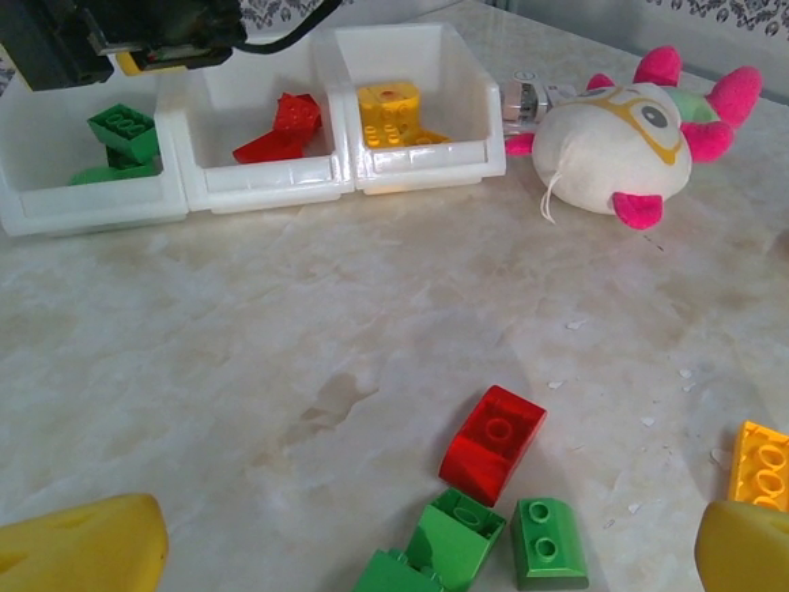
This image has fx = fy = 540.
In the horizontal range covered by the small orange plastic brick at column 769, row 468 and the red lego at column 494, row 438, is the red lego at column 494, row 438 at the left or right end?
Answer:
left
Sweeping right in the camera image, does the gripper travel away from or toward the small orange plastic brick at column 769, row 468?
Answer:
toward
